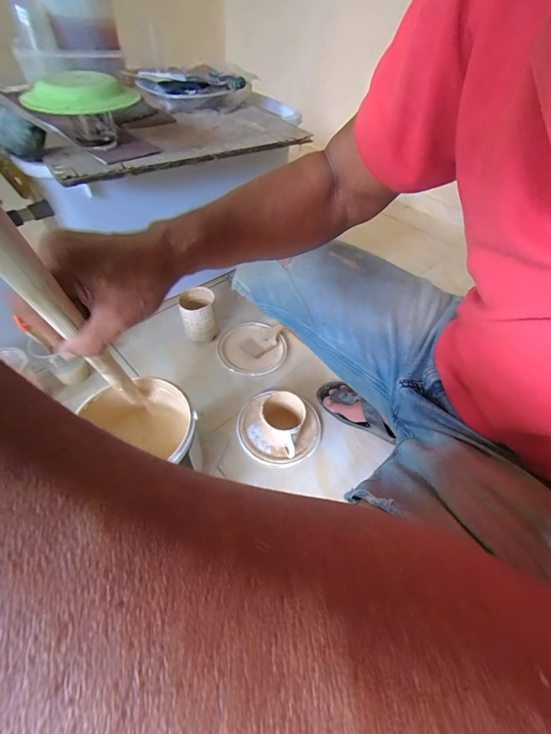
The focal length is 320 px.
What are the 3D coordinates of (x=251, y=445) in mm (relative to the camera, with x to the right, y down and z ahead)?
(-50, 168, 678)

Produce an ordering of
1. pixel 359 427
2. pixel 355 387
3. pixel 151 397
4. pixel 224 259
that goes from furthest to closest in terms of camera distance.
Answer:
1. pixel 359 427
2. pixel 151 397
3. pixel 355 387
4. pixel 224 259

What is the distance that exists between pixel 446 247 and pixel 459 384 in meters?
1.030

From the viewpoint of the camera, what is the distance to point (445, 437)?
1.033 feet

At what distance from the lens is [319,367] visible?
80.4cm

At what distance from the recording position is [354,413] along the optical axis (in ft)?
2.284

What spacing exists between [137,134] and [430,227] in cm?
97.8

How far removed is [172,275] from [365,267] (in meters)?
0.311

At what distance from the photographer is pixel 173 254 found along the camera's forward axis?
0.268m

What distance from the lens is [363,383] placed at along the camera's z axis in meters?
0.483

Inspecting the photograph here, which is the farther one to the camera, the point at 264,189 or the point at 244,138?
the point at 244,138

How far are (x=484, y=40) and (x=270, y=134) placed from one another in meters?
0.576

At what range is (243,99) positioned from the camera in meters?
0.799

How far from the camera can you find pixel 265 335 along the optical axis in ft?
2.761

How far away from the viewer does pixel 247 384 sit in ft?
2.519

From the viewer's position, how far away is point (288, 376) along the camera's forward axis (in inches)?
31.10

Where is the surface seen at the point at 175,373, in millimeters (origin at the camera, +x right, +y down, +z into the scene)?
(-237, 17, 758)

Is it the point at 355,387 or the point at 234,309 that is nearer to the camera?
the point at 355,387

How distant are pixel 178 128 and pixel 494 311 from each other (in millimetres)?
733

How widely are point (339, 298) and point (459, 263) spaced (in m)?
0.887

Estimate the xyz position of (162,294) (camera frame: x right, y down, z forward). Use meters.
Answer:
(-0.097, -0.062, 0.272)

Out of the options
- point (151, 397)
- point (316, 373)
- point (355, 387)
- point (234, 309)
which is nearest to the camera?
point (355, 387)

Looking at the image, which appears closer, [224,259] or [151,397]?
[224,259]
